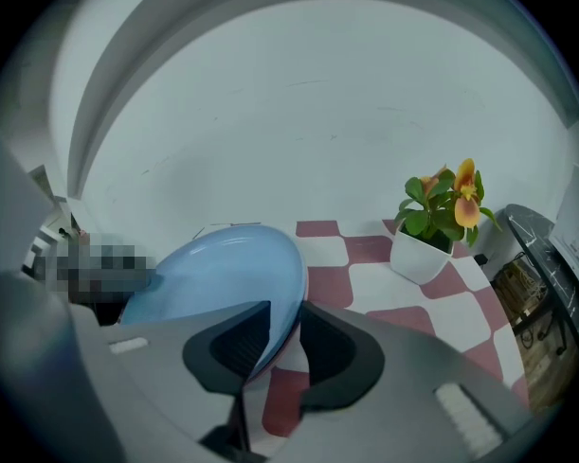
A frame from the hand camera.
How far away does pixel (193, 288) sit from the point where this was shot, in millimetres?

approximately 175 mm

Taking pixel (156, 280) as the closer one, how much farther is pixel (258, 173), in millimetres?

approximately 224 mm

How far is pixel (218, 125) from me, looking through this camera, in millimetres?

approximately 329 mm

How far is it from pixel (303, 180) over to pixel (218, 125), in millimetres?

approximately 299 mm

